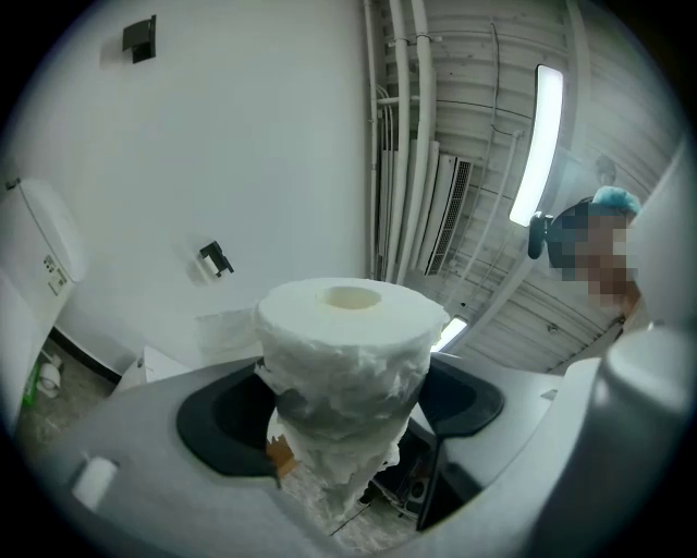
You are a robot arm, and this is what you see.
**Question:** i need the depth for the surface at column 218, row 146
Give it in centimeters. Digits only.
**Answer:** 56.3

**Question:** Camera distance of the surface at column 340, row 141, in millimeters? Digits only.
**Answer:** 1116

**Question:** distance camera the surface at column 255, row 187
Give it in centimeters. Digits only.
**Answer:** 83.2

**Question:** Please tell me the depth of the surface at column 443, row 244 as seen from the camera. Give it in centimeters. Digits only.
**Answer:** 167.5

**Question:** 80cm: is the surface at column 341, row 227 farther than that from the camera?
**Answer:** yep

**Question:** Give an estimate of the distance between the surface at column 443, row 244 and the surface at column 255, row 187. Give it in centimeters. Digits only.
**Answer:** 183.8

